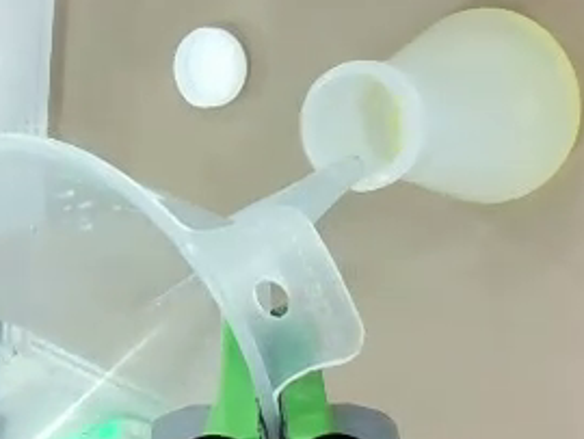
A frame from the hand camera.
In this picture, how far from the camera is the funnel at column 89, row 301, in cm? Roughly is fine. Say it as you would aloud.
eighteen centimetres
how far is the flask at column 455, row 115 from the funnel at column 89, row 301 in real life
(in cm) Roughly is fine. Say it as you would aloud.
sixteen centimetres
between pixel column 44, row 249 and the flask at column 455, row 115 which is further from camera
the flask at column 455, row 115
What's the z-distance of pixel column 329, row 217 from the camera, in cm? Roughly is fine. Say it as you would aloud.
forty-nine centimetres
